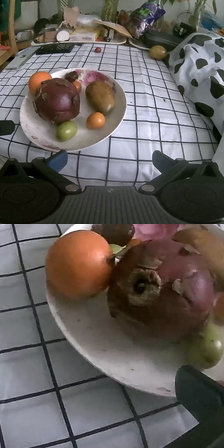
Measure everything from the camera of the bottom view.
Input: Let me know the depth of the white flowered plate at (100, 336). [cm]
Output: 23.8 cm
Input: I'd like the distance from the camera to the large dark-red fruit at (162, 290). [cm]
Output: 19.2 cm
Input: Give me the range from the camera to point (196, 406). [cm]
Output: 11.8 cm
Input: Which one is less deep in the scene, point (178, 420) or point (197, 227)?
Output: point (178, 420)
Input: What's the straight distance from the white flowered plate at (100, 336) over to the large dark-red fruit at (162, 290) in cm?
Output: 6.8 cm
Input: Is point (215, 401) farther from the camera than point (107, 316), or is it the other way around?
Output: point (107, 316)
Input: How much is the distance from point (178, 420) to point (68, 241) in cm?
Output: 15.2 cm
